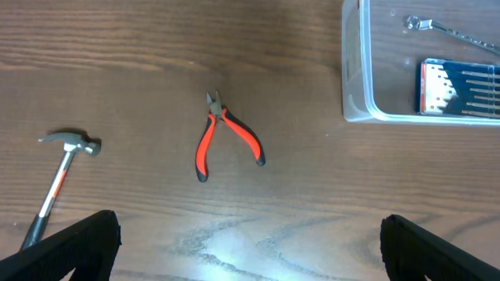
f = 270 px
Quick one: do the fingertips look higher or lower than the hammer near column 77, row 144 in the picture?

Lower.

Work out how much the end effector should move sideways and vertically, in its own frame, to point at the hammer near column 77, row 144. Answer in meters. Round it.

Left: 0.21 m / down: 0.08 m.

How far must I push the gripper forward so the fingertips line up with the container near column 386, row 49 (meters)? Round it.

Approximately 0.29 m.

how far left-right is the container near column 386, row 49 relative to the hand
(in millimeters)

Right: 177 mm.

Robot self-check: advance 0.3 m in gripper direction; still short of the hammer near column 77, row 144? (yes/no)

No.

